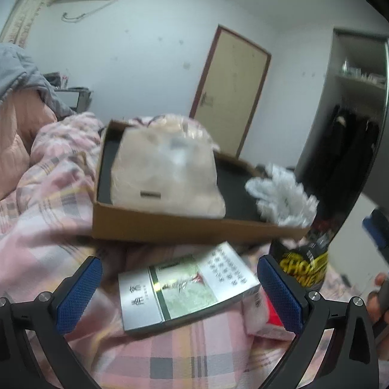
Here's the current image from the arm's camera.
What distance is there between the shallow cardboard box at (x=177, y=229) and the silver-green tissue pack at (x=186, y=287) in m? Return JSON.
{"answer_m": 0.046}
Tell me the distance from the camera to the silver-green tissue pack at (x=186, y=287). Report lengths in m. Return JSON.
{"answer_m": 0.116}
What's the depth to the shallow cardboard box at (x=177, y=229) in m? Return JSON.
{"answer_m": 0.143}
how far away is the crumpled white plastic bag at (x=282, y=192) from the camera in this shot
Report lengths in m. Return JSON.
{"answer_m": 0.262}
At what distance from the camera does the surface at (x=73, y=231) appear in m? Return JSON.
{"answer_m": 0.120}
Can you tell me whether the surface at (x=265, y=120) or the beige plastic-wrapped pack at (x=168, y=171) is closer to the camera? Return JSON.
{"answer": "beige plastic-wrapped pack at (x=168, y=171)"}
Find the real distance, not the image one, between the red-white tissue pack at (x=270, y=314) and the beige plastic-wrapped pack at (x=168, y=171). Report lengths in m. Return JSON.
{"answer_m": 0.120}
